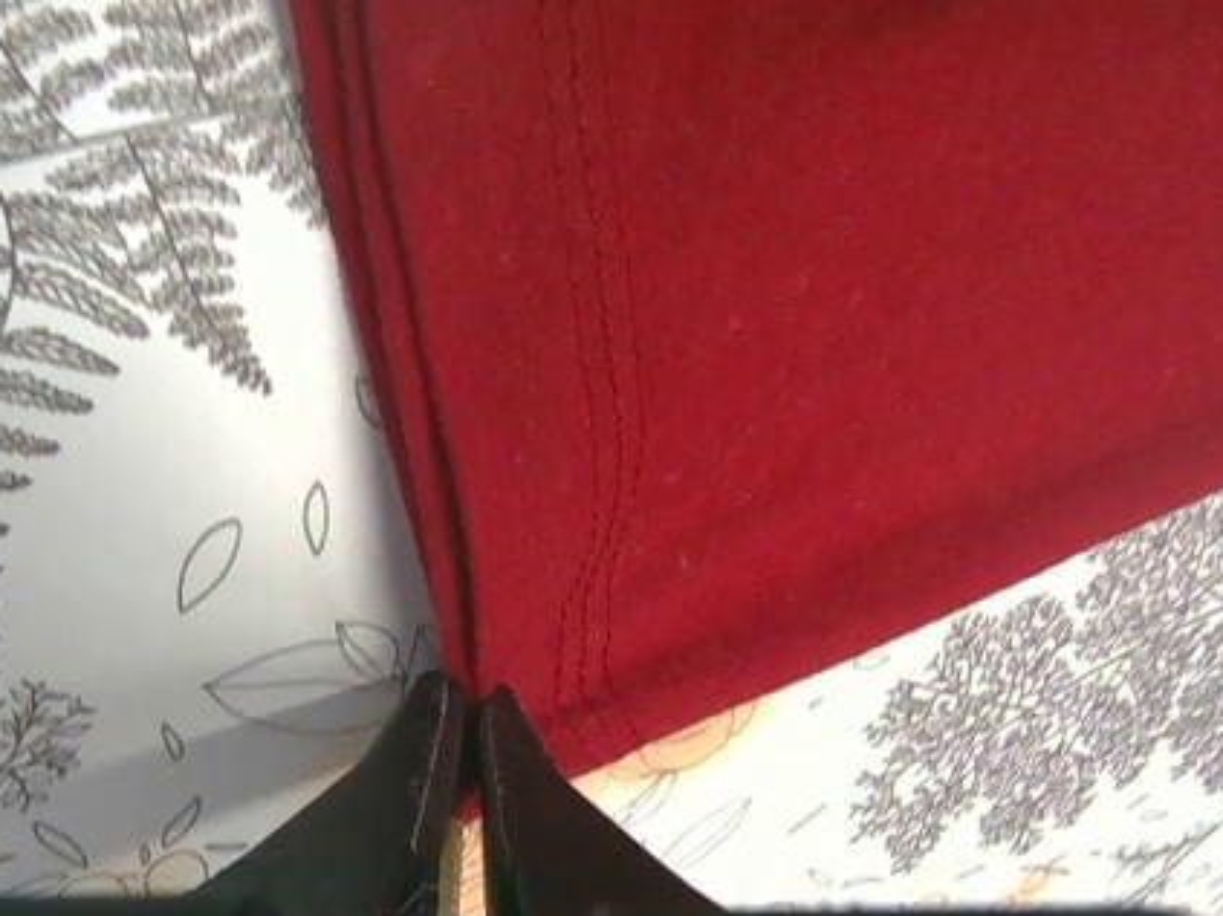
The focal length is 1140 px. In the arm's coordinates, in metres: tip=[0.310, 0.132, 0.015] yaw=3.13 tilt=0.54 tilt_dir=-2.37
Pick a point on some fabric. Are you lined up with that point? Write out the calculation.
Fabric: pixel (839, 244)
Where the gripper would land: (454, 688)
Offset right in the image ≈ 0.051 m
Offset up in the image ≈ 0.055 m
Image right, in the arm's axes = (cos(yaw), sin(yaw)) = (cos(3.13), sin(3.13)) = (-1.000, 0.012)
Image up, in the arm's axes = (-sin(yaw), cos(yaw)) = (-0.012, -1.000)
Move = offset right * image right + offset up * image up = 0.051 * (-1.000, 0.012) + 0.055 * (-0.012, -1.000) = (-0.052, -0.054) m
Target = tip + move = (0.310, 0.132) + (-0.052, -0.054) = (0.258, 0.078) m
Distance to move = sqrt((-0.052)^2 + (-0.054)^2) = 0.075 m
Lined up (within 0.02 m)? 0.075 >= 0.02, so no
